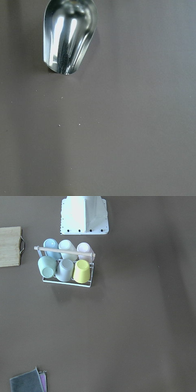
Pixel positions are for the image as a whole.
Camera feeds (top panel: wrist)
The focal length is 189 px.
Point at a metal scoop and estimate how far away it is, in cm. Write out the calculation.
Pixel: (69, 37)
Edge pixels: (43, 37), (92, 37)
Size in pixels = 92 - 43 = 49 px
True size: about 9.1 cm
Depth = focal length * true size / size in pixels = 189 * 9.1 / 49 = 35.1 cm
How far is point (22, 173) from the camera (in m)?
0.376
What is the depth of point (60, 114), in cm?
37.6
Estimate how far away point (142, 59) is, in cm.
37.2
